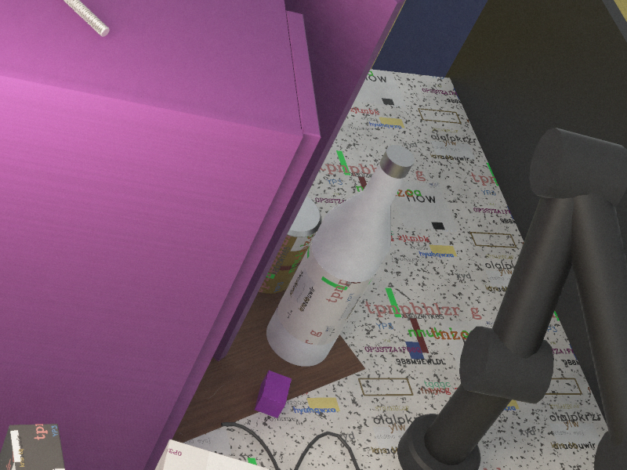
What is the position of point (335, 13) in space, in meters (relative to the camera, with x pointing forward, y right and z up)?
(1.125, 0.019, 0.191)

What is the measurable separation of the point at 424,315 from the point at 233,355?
0.887 ft

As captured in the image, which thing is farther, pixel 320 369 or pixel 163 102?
pixel 320 369

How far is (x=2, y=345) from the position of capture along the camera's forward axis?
106.3 centimetres

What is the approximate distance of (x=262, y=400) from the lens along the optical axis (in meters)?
1.39

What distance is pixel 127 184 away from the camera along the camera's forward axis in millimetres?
941

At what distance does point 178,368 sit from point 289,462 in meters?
0.30

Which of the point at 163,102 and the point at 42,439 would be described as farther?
the point at 42,439

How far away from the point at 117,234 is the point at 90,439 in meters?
0.27

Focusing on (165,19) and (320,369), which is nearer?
(165,19)

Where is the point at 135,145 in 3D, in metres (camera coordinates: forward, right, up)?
(0.913, -0.124, 0.063)

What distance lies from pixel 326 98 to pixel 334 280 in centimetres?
25.7

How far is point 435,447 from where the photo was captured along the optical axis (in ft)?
4.55

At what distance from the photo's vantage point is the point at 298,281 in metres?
1.40

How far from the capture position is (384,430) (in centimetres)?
144.4

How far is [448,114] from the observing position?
6.181ft

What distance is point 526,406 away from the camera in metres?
1.55
